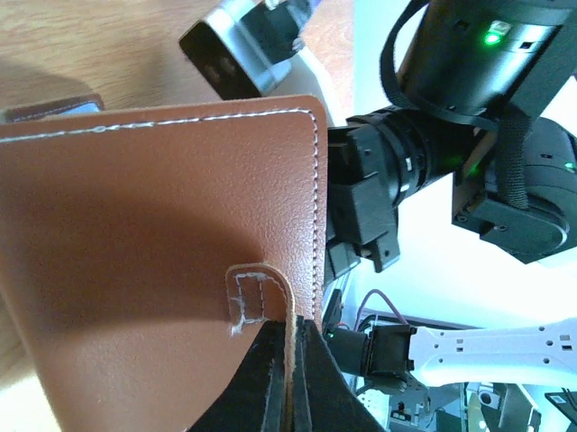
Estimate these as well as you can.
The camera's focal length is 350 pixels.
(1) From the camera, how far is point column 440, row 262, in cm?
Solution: About 76.2 cm
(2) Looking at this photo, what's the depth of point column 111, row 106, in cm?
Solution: About 14.5 cm
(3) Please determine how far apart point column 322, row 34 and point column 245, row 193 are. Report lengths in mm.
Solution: About 372 mm
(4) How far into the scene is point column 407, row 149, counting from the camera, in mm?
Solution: About 181 mm
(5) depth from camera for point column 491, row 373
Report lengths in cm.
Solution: About 39.5 cm
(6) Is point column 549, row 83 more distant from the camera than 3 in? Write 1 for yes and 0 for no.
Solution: 1
